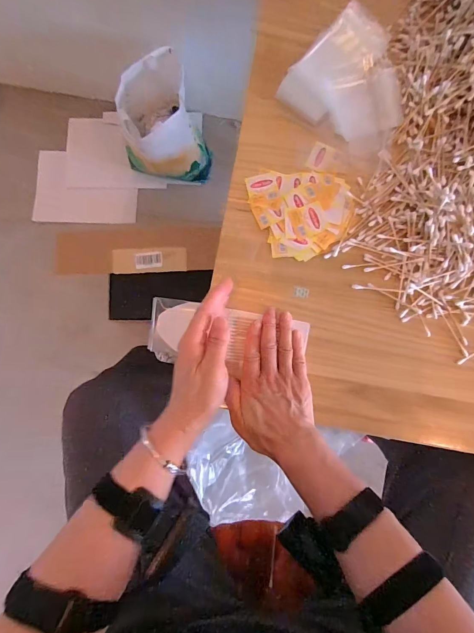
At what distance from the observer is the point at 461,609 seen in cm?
24.7

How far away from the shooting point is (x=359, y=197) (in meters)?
0.44

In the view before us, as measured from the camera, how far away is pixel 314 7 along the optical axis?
483mm

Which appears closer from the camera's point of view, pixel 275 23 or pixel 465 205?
pixel 465 205

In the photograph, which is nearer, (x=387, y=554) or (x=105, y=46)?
(x=387, y=554)

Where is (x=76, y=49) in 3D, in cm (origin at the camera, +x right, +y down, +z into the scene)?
(-68.0, -113.7, 145.5)

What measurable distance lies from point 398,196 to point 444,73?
0.16 meters

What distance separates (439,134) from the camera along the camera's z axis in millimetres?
431

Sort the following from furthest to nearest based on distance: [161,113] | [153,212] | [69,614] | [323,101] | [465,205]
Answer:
[153,212] > [161,113] > [323,101] > [465,205] > [69,614]

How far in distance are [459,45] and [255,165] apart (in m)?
0.29

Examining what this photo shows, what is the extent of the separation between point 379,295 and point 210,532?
39.7cm

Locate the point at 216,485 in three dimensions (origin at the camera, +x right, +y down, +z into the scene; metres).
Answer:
(-0.048, 0.398, 0.763)

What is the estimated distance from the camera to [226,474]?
79.2cm

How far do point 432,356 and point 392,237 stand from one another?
0.16 m

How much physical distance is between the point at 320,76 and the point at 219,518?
836mm

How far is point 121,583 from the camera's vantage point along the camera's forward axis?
28.2cm

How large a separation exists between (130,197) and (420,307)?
103.0 cm

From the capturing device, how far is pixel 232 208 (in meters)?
0.45

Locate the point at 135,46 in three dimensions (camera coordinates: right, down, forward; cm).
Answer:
(-44.9, -119.9, 150.8)

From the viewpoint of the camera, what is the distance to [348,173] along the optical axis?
443 mm

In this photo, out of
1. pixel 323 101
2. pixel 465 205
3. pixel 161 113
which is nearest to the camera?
pixel 465 205

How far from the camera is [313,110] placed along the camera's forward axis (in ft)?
1.45
